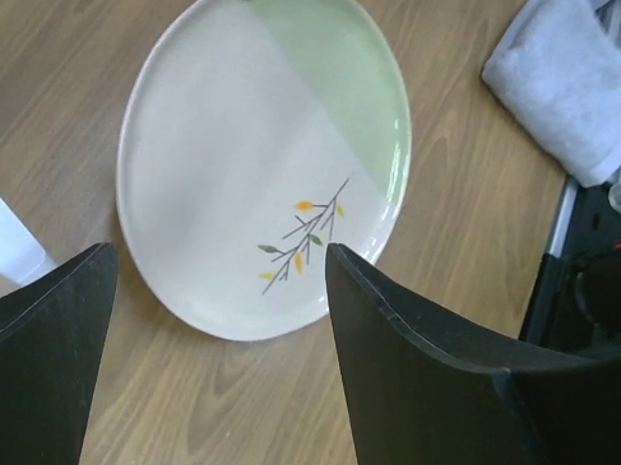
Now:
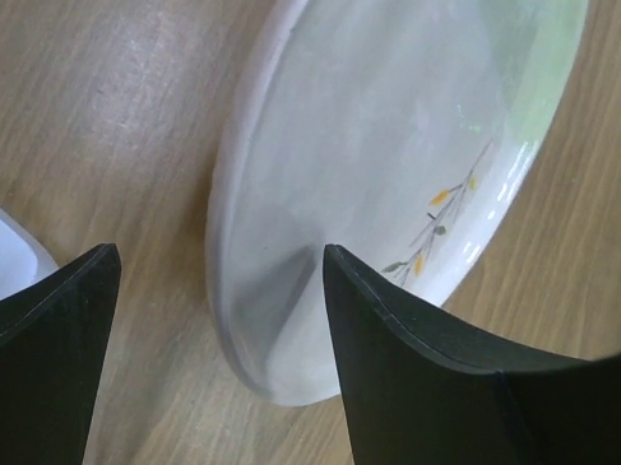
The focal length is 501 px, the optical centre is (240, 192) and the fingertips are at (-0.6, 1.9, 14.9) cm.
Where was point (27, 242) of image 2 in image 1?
[40, 243]
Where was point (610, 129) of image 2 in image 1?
[478, 218]
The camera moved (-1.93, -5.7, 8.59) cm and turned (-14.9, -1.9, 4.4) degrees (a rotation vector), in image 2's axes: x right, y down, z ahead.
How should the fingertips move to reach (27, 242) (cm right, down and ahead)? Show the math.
In image 1: (40, 243)
Lens distortion: small
With the camera's turn undone = (40, 243) rotated by (14.9, 1.9, -4.4) degrees = (58, 127)
Shift in y = 127 - 242 = -115 px
Pixels from centre = 127 - 192 = -65 px
Depth = (focal length · move down - pixels from centre · move ahead) / shift = (501 · (-5.7) - (-65) · 8.59) / (-115) = (-2855.7 - (-558.35)) / (-115) = -2297.35 / (-115) = 20.0 cm
Right of the camera = (x - centre x) · depth / focal length = (27 - 240) · 20.0 / 501 = -8.5 cm
Down from the camera = (y - centre y) · depth / focal length = (242 - 192) · 20.0 / 501 = 2.0 cm
Offset = (right, down, depth) - fingertips = (-8.5, 2.0, 20.0) - (-0.6, 1.9, 14.9) = (-7.9, 0.1, 5.1) cm
Between the fingers? no
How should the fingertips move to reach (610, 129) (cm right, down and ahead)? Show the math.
In image 1: (478, 218)
Lens distortion: small
With the camera's turn undone = (478, 218) rotated by (14.9, 1.9, -4.4) degrees = (501, 66)
Shift in x = 501 - 610 = -109 px
Pixels from centre = 501 - 240 = 261 px
Depth = (focal length · move right - pixels from centre · move ahead) / shift = (501 · (-1.93) - 261 · 8.59) / (-109) = (-966.93 - 2241.99) / (-109) = -3208.92 / (-109) = 29.4 cm
Right of the camera ≈ 22.0 cm
Down from the camera ≈ -3.7 cm
Offset = (right, down, depth) - fingertips = (22.0, -3.7, 29.4) - (-0.6, 1.9, 14.9) = (22.6, -5.6, 14.5) cm
Between the fingers? no
